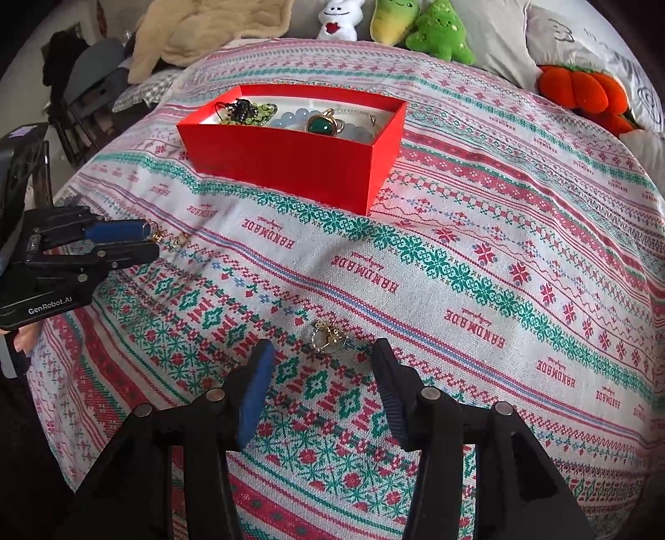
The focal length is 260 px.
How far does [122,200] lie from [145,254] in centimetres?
15.6

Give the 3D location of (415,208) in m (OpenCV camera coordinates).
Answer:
(0.069, -0.056, 0.182)

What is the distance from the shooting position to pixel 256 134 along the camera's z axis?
15.8cm

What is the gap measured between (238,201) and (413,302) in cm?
14.6

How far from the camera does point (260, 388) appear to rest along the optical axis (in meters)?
0.090

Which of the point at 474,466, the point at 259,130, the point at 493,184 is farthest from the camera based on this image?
the point at 493,184

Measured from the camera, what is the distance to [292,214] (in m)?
0.174

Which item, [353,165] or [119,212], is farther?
[119,212]

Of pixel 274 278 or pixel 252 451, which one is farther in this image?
pixel 274 278

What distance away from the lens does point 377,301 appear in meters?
0.143

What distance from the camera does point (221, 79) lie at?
0.412 metres

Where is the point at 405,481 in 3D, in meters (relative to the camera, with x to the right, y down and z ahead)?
(0.038, 0.095, 0.089)

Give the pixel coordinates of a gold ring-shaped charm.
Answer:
(326,337)

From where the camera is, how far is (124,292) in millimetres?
151

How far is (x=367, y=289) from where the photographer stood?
5.75 inches

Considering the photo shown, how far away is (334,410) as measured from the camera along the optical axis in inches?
4.29

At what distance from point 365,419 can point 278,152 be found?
0.177m
